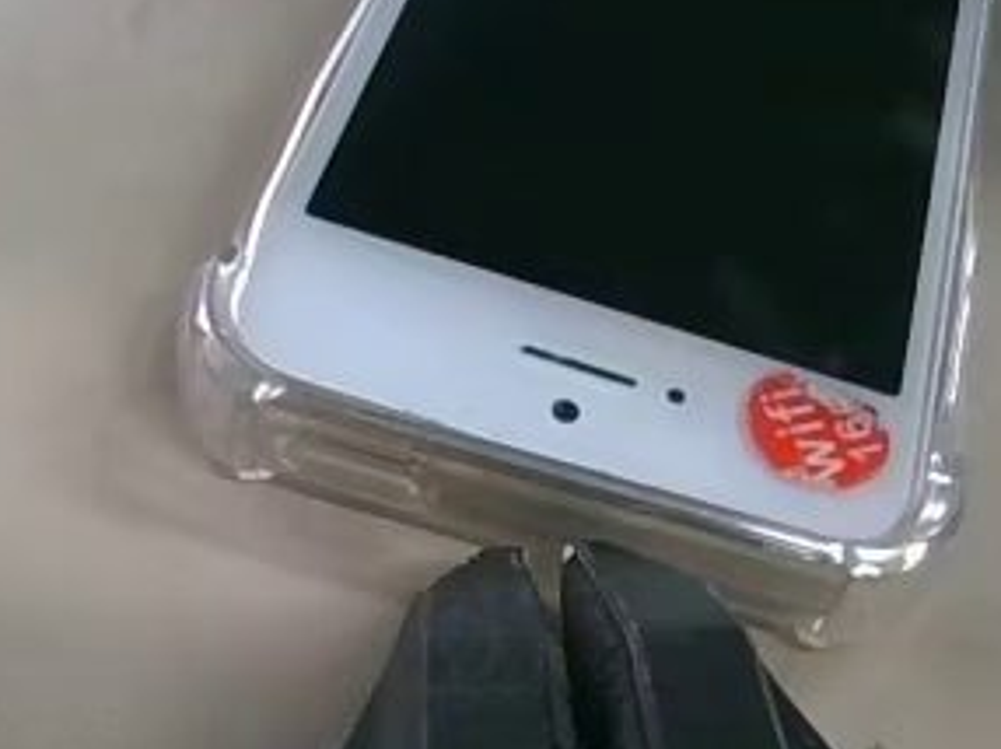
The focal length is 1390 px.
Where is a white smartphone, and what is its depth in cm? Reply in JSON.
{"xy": [617, 218], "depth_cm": 11.4}
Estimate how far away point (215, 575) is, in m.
0.105
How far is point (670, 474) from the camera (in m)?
0.103
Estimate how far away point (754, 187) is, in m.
0.118
